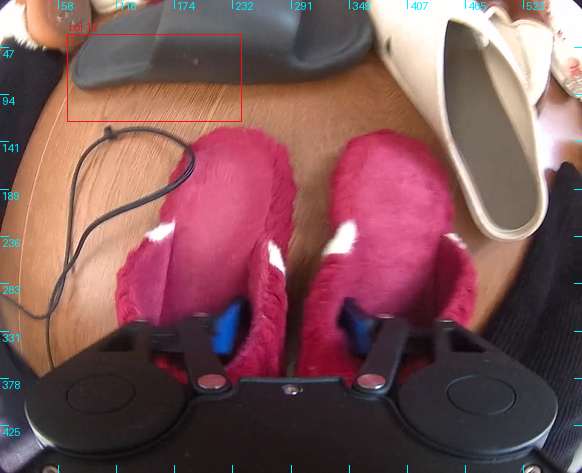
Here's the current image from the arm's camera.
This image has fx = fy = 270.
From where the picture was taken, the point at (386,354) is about 0.068 m away.
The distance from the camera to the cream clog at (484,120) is 0.157 m.
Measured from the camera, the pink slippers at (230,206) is 0.130 m away.
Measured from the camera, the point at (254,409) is 0.048 m away.
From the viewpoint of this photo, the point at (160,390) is 0.049 m away.
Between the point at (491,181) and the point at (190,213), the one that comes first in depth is the point at (190,213).
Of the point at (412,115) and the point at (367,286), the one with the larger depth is the point at (412,115).
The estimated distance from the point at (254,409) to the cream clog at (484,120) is 0.229 m.
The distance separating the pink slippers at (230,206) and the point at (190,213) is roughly 0.021 m.
